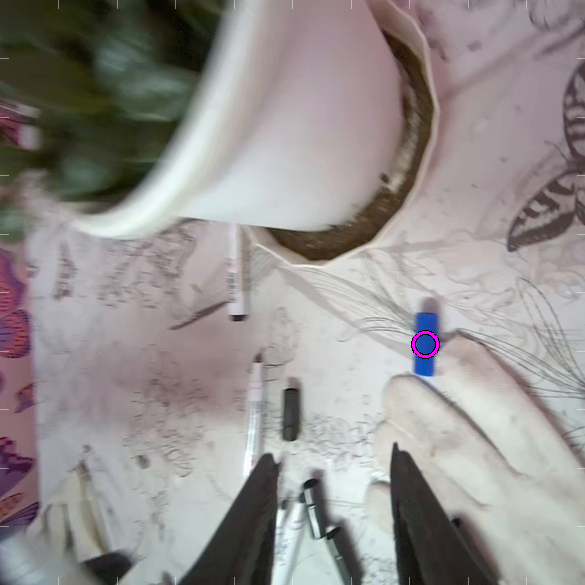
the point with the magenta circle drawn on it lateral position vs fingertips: 6 cm right
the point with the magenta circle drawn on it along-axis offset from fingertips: 10 cm
